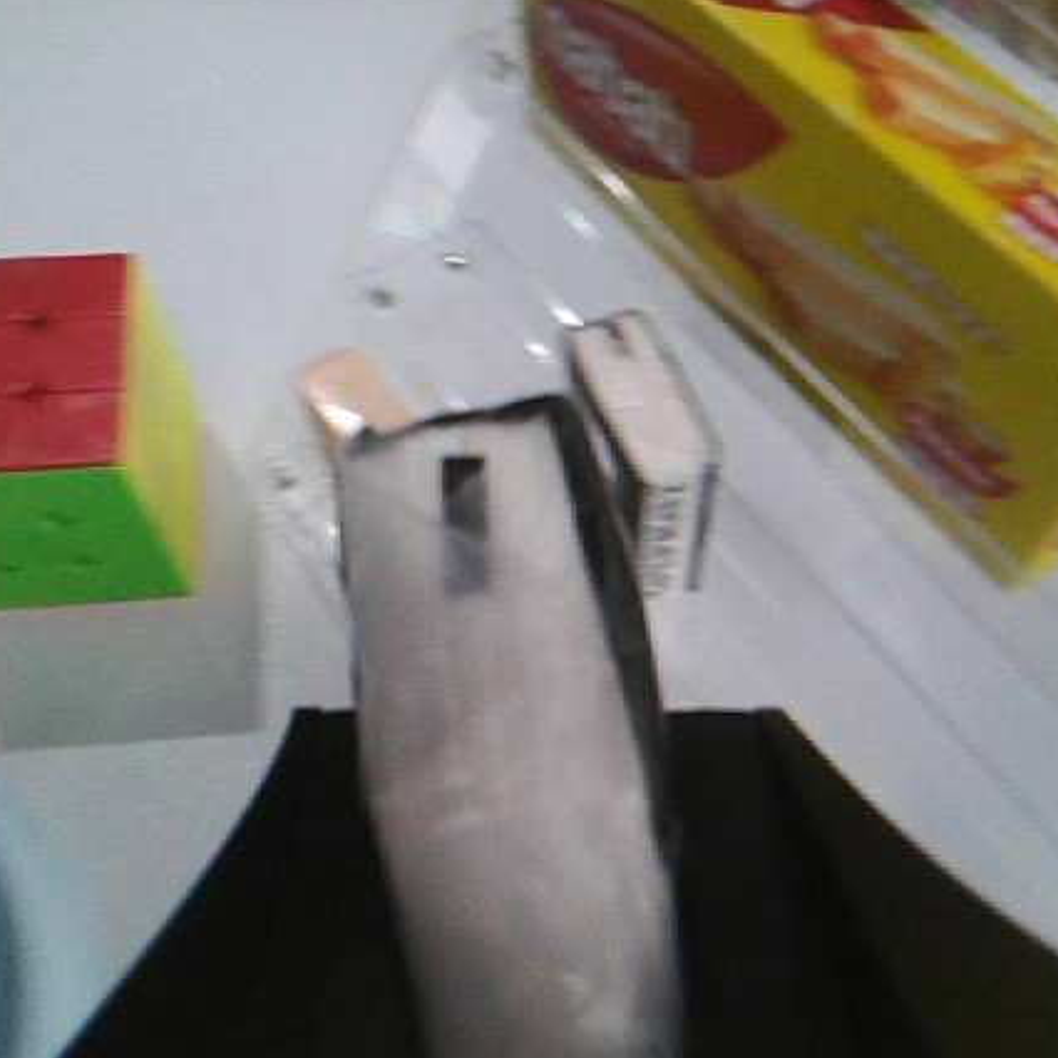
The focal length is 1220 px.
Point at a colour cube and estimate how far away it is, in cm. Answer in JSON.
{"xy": [18, 450], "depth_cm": 37.7}
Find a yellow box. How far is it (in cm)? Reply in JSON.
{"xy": [1012, 316], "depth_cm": 25.5}
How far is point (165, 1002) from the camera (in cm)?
7.9
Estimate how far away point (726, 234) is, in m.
0.328
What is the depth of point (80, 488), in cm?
38.5
